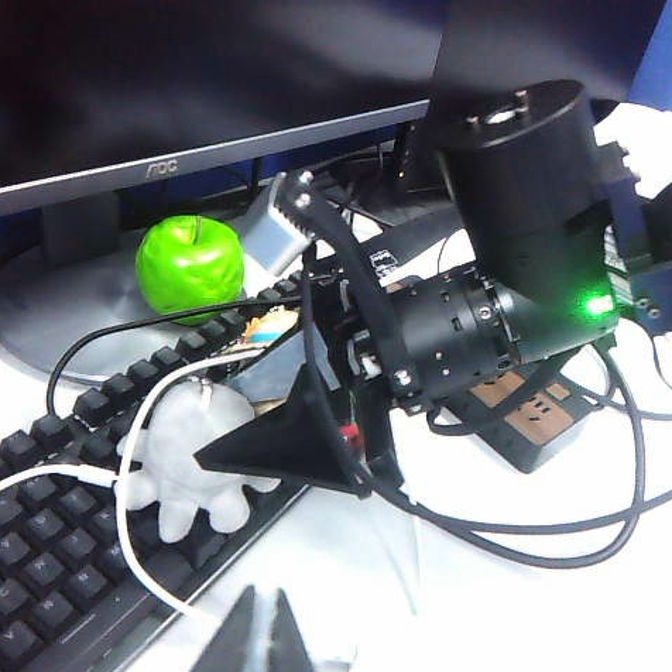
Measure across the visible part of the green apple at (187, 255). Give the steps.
Physical size ≈ 7.1 cm
Endpoints: (180, 216), (197, 305)
Size in pixels = sqrt((197 - 180)^2 + (305 - 216)^2) = 91 px
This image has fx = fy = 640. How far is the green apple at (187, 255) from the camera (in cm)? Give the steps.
Depth = focal length * physical size / size in pixels = 640 * 7.1 / 91 = 49.9 cm
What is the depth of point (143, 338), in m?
0.48
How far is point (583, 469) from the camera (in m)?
0.47
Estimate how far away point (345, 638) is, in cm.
34.0
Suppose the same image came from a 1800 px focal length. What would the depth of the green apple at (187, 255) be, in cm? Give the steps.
Depth = focal length * physical size / size in pixels = 1800 * 7.1 / 91 = 140.4 cm
